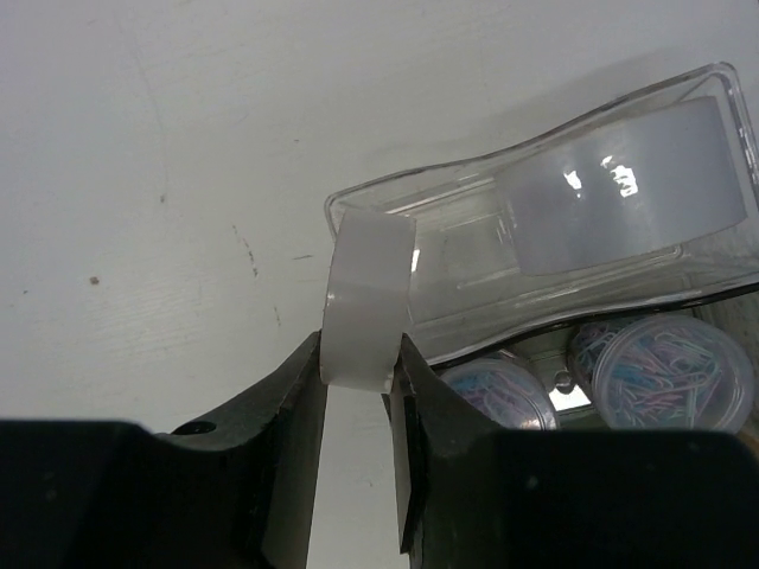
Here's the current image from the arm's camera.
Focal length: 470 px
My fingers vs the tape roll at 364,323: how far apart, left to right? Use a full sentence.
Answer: For the fingers to line up with the tape roll at 364,323, the hand should shift 2 millimetres right.
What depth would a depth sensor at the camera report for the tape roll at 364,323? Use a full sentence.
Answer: The distance from the camera to the tape roll at 364,323 is 128 millimetres.
